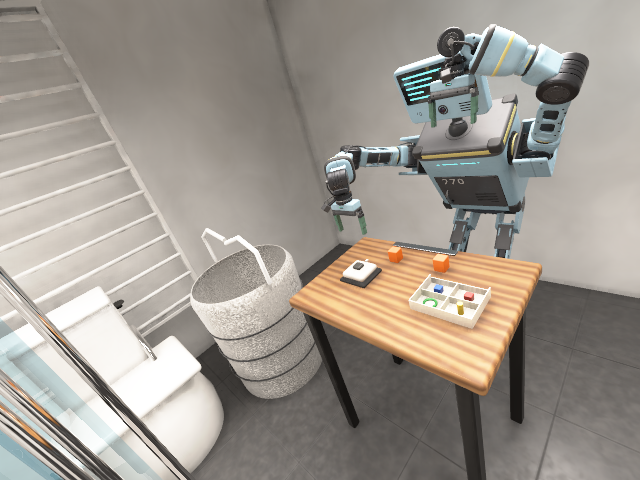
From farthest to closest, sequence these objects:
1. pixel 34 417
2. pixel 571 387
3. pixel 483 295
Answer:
1. pixel 571 387
2. pixel 483 295
3. pixel 34 417

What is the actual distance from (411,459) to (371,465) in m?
0.173

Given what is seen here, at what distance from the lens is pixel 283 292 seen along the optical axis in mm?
1511

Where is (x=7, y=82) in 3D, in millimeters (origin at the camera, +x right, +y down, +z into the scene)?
(-1485, -749, 1402)

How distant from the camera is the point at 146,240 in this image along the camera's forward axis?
1892 mm

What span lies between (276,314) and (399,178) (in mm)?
1397

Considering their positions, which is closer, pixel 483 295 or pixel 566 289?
pixel 483 295

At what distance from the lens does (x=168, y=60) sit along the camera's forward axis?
1849 mm

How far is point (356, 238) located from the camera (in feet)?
9.650

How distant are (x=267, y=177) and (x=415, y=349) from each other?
198.6 centimetres

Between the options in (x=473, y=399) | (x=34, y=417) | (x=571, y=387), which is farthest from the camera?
(x=571, y=387)

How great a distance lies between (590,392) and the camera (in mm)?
1274

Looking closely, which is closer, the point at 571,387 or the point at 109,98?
the point at 571,387

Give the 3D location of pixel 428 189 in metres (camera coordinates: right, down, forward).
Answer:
(0.781, -0.364, 2.123)

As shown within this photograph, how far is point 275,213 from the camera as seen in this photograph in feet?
8.366

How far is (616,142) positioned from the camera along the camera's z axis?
135.1 cm

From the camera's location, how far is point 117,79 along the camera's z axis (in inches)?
66.39

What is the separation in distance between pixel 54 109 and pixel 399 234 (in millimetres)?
2371

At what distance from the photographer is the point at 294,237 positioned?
272.9 cm

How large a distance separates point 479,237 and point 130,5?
258.1 cm

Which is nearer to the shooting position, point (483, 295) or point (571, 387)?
point (483, 295)

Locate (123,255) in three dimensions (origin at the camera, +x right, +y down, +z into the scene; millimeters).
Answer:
(-1157, 91, 1737)

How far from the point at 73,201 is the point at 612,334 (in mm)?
2894
